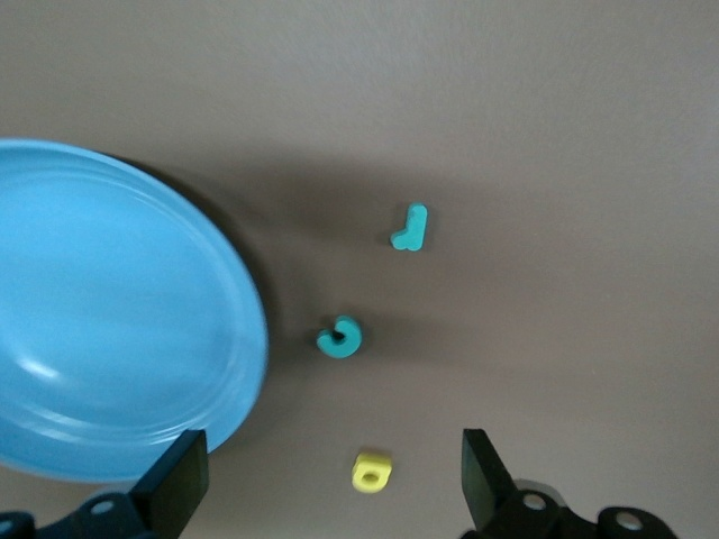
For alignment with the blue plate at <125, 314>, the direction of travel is left.
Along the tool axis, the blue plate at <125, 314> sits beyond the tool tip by 82 millimetres.
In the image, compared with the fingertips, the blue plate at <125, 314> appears higher.
